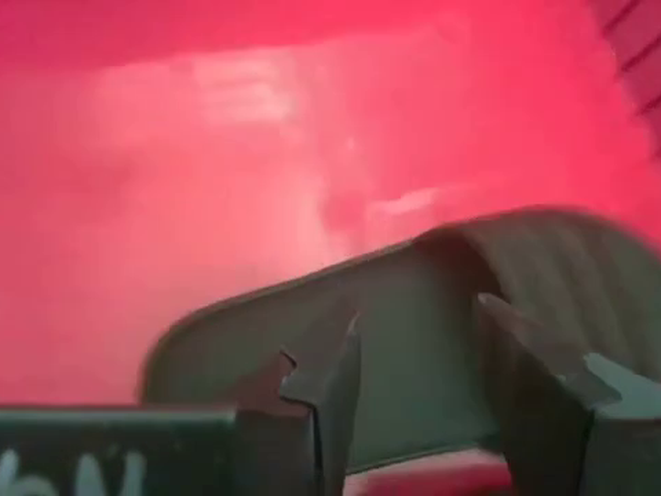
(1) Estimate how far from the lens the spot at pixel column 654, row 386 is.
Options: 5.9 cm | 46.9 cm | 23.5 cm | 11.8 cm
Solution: 5.9 cm
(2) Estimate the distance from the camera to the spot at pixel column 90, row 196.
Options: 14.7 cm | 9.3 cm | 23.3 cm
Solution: 23.3 cm
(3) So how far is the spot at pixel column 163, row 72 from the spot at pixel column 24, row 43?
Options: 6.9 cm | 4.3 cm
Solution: 6.9 cm
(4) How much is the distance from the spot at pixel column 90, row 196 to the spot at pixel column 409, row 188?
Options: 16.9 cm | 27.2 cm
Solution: 16.9 cm
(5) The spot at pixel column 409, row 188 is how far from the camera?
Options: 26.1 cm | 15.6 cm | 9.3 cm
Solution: 26.1 cm
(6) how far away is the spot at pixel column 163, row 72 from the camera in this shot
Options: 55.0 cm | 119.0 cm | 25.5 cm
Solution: 25.5 cm
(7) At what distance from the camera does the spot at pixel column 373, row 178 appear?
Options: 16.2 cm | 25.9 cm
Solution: 25.9 cm
